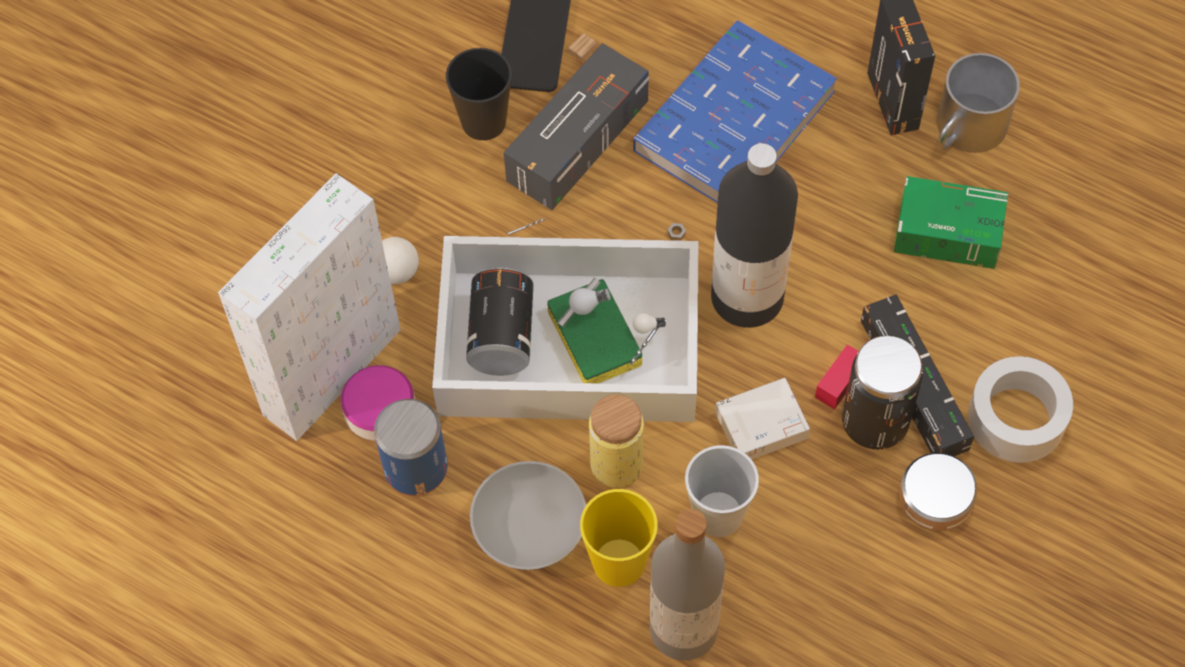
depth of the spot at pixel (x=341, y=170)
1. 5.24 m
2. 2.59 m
2
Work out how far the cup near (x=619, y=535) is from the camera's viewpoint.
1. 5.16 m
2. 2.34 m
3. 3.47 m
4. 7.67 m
2
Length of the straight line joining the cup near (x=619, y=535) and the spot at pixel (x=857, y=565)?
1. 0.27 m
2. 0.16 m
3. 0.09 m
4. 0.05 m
1
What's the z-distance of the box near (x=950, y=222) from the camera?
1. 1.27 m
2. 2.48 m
2
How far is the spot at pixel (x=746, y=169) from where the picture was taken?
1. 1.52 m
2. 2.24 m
2
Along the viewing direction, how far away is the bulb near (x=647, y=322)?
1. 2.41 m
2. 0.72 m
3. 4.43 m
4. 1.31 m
1
